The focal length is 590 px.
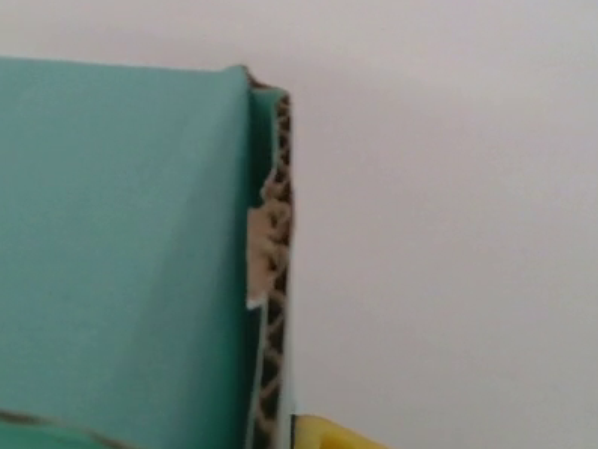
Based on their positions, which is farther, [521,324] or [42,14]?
[42,14]

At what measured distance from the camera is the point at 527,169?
354 mm

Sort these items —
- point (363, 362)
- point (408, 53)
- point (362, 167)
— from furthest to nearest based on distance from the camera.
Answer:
1. point (408, 53)
2. point (362, 167)
3. point (363, 362)

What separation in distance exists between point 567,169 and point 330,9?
0.182m

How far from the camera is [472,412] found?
0.938 ft

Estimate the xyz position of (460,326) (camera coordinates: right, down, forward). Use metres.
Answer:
(0.082, 0.052, 0.306)

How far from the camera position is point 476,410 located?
287 millimetres

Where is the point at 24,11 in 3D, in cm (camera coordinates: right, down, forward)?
(-17.9, -14.0, 37.4)

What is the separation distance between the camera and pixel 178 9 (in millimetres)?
386

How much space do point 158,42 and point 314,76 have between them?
0.101 meters

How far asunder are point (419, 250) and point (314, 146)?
8.6 centimetres

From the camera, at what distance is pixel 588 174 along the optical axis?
35.7 centimetres

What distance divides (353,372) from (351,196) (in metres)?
0.099

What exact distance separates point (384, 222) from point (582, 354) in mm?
120

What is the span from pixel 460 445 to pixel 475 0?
29.5 cm

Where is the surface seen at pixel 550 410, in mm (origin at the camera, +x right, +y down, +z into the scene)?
(122, 90, 290)

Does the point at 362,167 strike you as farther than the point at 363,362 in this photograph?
Yes

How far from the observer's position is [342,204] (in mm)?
331

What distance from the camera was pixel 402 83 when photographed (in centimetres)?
37.5

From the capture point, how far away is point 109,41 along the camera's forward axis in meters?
0.369

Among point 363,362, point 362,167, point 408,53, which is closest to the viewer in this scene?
point 363,362

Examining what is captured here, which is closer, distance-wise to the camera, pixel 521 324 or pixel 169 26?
pixel 521 324

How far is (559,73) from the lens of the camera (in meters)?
0.391
